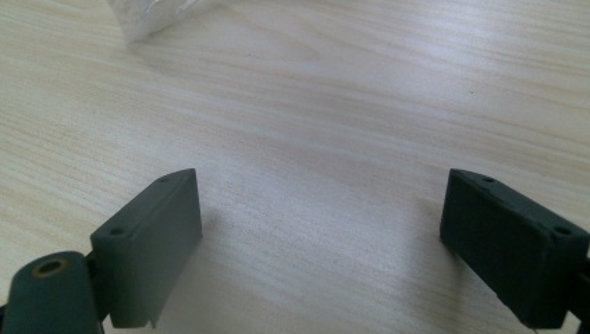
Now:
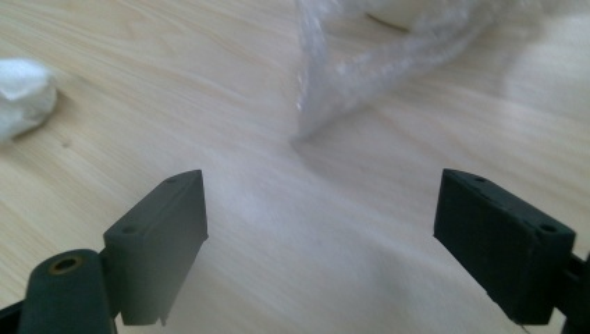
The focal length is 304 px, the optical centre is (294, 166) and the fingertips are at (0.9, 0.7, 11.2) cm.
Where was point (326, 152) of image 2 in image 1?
[170, 50]
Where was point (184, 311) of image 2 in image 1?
out of view
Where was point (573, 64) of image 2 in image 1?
out of view
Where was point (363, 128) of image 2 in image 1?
[211, 24]
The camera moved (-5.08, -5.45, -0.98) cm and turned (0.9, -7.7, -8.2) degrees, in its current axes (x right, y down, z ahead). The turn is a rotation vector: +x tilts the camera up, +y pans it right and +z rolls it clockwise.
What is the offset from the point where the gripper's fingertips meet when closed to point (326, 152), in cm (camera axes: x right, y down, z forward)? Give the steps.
Same point in image 1: (170, 50)
Lens distortion: small
With the camera's turn undone = (170, 50) rotated by (-0.9, 7.7, 8.2) degrees = (232, 47)
Disparity in y = 47 - 152 = -105 px
Pixels from centre = 47 - 166 = -119 px
Depth = (focal length * move down - pixels from centre * move ahead) / disparity = (304 * (-5.45) - (-119) * (-0.98)) / (-105) = (-1656.8 - 116.62) / (-105) = -1773.42 / (-105) = 16.9 cm
Right of the camera = (x - centre x) * depth / focal length = (326 - 294) * 16.9 / 304 = 1.8 cm
Down from the camera = (y - centre y) * depth / focal length = (152 - 166) * 16.9 / 304 = -0.8 cm
Offset = (right, down, depth) - fingertips = (1.8, -0.8, 16.9) - (0.9, 0.7, 11.2) = (0.9, -1.5, 5.7) cm
Between the fingers? no
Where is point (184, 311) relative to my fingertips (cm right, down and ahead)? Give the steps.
Same point in image 1: out of view, so can't triangulate
Depth by eye: about 13.0 cm
Right of the camera = (x - centre x) * depth / focal length = (184 - 294) * 13.0 / 304 = -4.7 cm
Down from the camera = (y - centre y) * depth / focal length = (311 - 166) * 13.0 / 304 = 6.2 cm
Offset = (right, down, depth) - fingertips = (-4.7, 6.2, 13.0) - (0.9, 0.7, 11.2) = (-5.6, 5.5, 1.8) cm
Between the fingers? no
